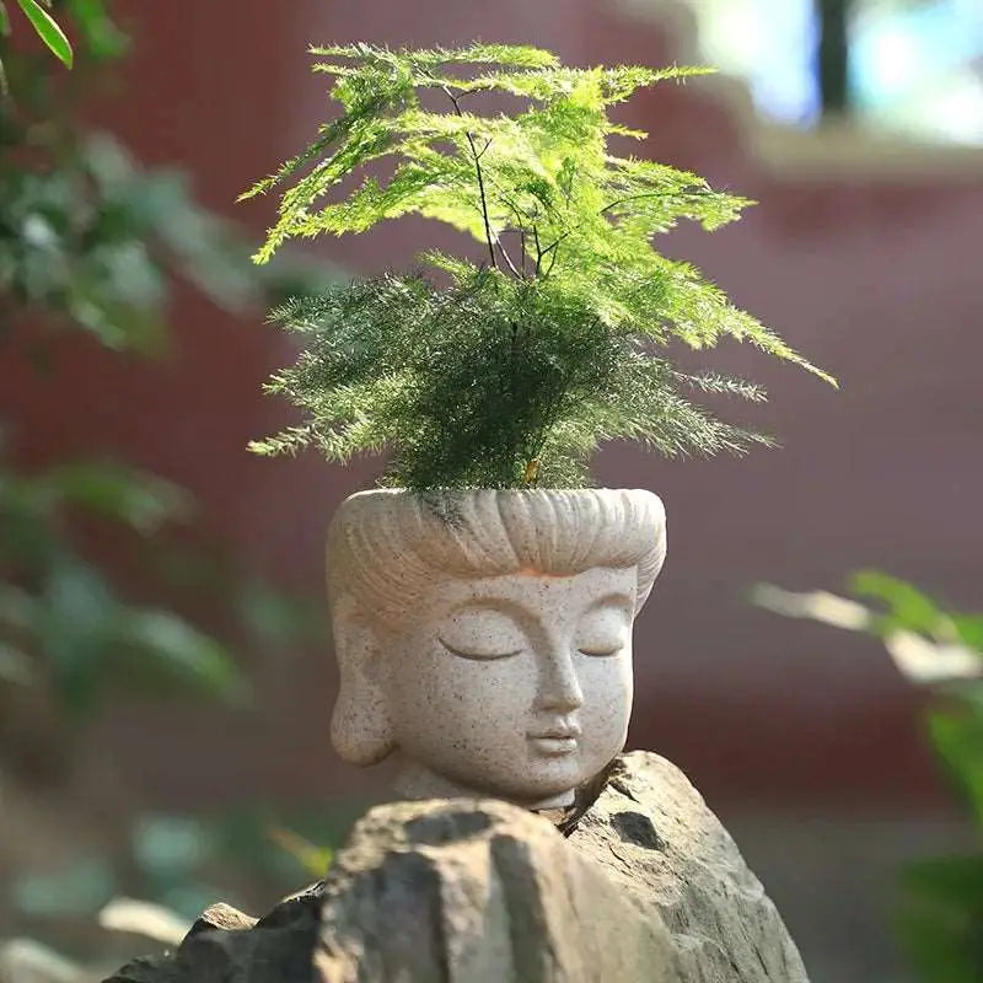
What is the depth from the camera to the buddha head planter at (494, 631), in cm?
150.1
